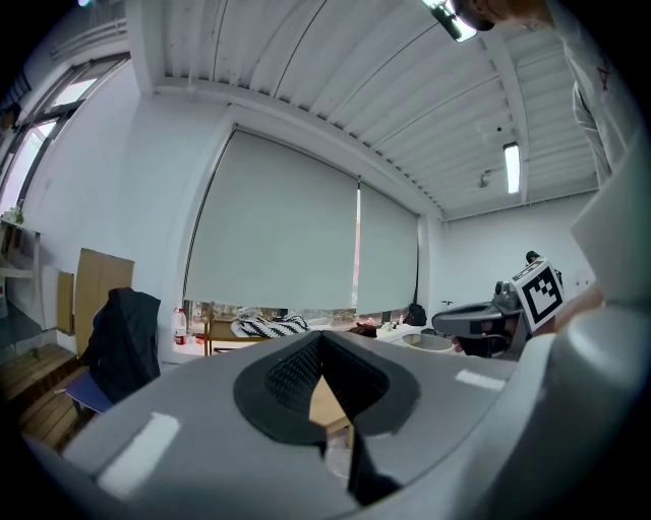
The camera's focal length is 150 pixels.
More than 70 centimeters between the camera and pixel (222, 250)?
yes
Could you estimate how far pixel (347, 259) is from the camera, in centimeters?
182.4 centimeters
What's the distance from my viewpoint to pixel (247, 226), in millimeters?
1307 millimeters
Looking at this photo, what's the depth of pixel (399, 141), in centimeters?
162.5 centimeters
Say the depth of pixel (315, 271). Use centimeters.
160.2 centimeters
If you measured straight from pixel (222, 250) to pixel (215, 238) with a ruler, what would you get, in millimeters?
123 millimeters
